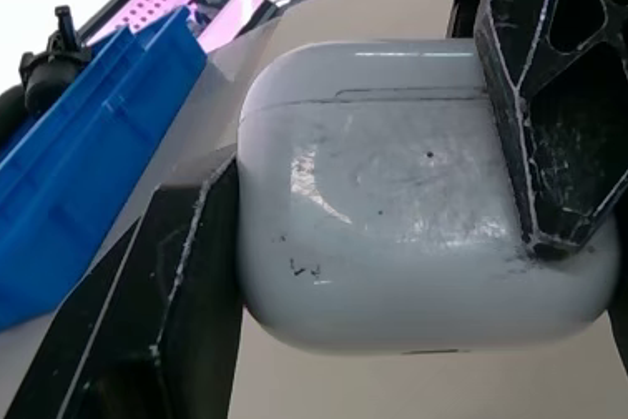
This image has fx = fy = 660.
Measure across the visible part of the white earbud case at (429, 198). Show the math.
Physical size ≈ 4.1 cm
Edges: (429, 40), (429, 351)
Apparent size = 351 − 40 = 311 px
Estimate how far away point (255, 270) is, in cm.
8.0
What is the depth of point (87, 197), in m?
0.448
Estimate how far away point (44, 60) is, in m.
0.554
